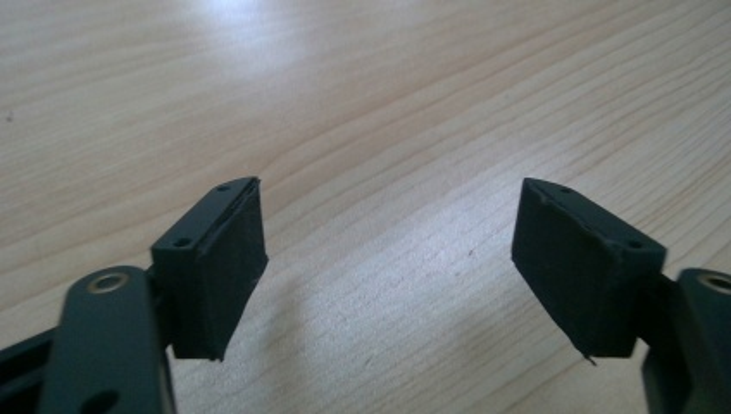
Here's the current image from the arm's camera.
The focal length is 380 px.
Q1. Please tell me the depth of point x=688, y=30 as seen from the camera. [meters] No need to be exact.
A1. ~0.20 m.

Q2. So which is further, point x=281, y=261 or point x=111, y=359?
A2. Point x=281, y=261.

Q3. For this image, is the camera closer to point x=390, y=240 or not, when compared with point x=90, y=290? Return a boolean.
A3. False

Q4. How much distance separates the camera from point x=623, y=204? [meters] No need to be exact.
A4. ~0.14 m.

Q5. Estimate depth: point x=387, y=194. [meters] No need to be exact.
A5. ~0.14 m.

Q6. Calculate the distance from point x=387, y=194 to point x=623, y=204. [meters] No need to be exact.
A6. ~0.09 m.

